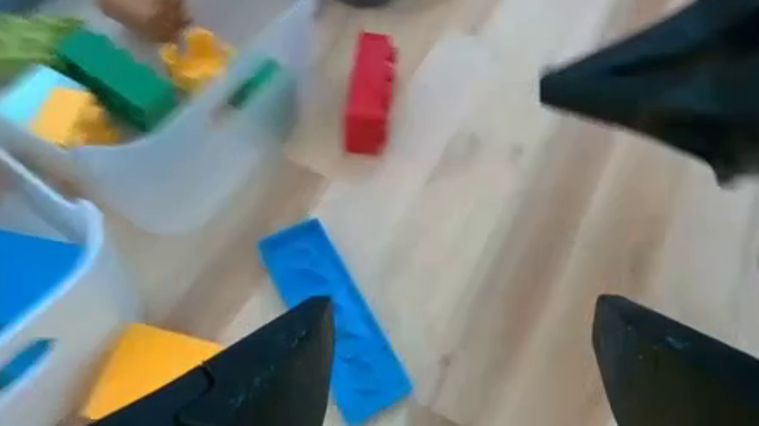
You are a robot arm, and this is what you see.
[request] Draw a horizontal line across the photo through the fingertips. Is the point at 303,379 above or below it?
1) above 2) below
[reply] 2
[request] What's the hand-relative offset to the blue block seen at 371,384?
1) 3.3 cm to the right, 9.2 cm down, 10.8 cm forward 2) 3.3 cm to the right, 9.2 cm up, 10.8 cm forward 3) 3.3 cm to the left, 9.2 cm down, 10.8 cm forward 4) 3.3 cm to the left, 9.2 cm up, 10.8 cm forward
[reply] 3
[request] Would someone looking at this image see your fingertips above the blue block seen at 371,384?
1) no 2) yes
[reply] 2
